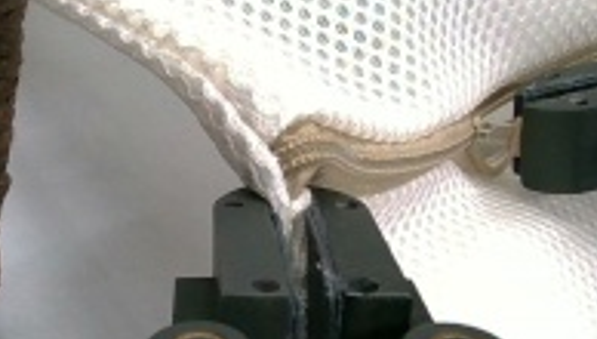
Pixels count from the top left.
- Does the surface at 303,35 lie farther from the camera than the surface at 253,103? Yes or no?
= Yes
- Which is closer to the camera if you compare the surface at 309,29 and the surface at 198,81?
= surface at 198,81
- what is distance of the surface at 493,186 to the camera
(Unit: m)
= 0.173
- Give an estimate of the distance between the surface at 170,1 and the surface at 447,281. (Unit: m)
= 0.081
